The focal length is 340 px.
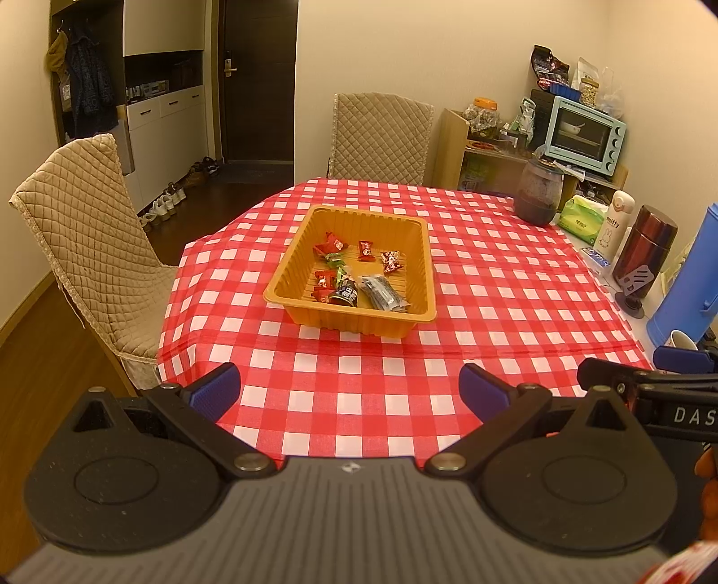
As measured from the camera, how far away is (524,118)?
4.241 ft

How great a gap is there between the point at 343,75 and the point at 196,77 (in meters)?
2.031

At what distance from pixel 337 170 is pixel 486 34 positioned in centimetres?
103.3

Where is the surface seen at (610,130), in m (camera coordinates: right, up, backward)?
(1.231, 0.720, -1.093)

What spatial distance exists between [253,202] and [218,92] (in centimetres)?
139.8

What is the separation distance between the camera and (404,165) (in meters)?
1.409

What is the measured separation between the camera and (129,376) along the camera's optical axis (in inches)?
32.55

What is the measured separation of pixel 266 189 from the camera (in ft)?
8.772

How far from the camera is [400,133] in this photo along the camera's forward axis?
1.336 m

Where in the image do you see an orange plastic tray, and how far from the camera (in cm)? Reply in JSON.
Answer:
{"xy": [355, 325], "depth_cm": 43.2}

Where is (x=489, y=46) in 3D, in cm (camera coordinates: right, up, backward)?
(68.1, 115.2, -122.0)

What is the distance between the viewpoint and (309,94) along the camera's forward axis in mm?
1443

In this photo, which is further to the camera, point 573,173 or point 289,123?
point 289,123

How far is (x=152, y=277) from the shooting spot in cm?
101.1

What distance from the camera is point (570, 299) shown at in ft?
1.766

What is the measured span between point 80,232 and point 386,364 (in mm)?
847

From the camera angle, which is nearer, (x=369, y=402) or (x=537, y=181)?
(x=369, y=402)

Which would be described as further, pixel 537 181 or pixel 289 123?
pixel 289 123
